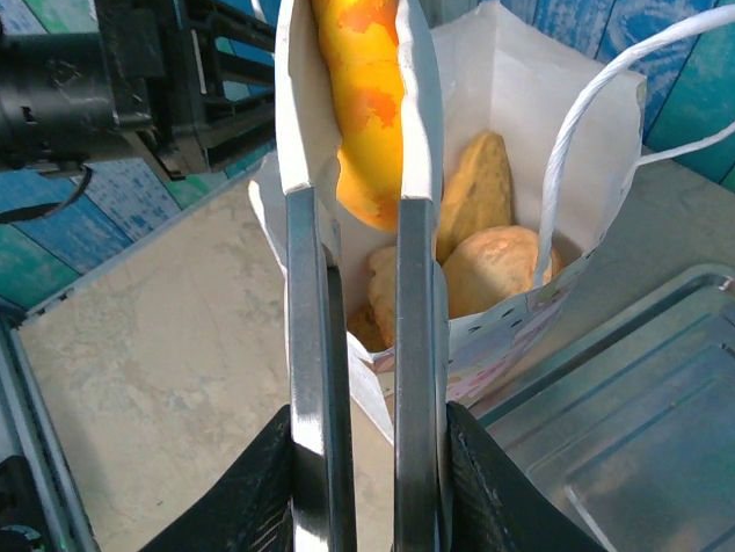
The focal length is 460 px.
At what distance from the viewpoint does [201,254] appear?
0.551m

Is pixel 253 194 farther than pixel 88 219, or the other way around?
pixel 88 219

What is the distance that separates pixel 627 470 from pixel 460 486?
373mm

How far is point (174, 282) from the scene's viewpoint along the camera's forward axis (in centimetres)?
53.5

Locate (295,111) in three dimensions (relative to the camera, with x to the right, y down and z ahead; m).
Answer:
(-0.017, -0.038, 0.104)

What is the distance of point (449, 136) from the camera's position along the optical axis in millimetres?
346

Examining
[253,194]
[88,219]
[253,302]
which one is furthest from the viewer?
[88,219]

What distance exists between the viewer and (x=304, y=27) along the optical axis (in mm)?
114

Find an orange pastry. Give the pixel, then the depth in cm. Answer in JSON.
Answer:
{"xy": [364, 124], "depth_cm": 12.0}

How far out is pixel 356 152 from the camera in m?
0.124

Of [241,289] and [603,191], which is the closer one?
[603,191]

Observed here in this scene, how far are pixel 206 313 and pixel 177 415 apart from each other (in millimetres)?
113

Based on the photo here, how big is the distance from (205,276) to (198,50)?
37.0 centimetres

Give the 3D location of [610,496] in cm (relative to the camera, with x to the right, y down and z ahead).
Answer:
(19.4, 17.6, 36.1)

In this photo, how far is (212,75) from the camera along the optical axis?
203mm

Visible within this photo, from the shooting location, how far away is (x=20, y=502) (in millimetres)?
417

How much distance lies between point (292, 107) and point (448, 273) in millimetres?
266

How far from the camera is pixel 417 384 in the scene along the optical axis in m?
0.082
